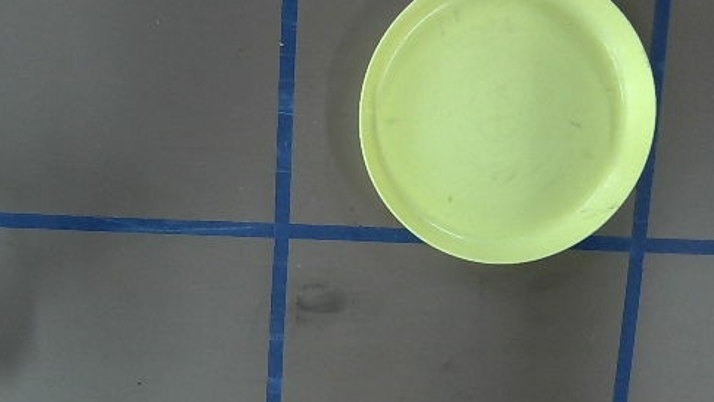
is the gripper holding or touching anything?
no gripper is visible, so i can't see it holding or touching anything.
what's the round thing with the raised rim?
a yellow-green plate
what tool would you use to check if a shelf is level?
a spirit level
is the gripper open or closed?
can't tell, it's not in view
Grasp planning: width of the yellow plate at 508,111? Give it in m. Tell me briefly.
The yellow plate at 508,111: about 0.187m.
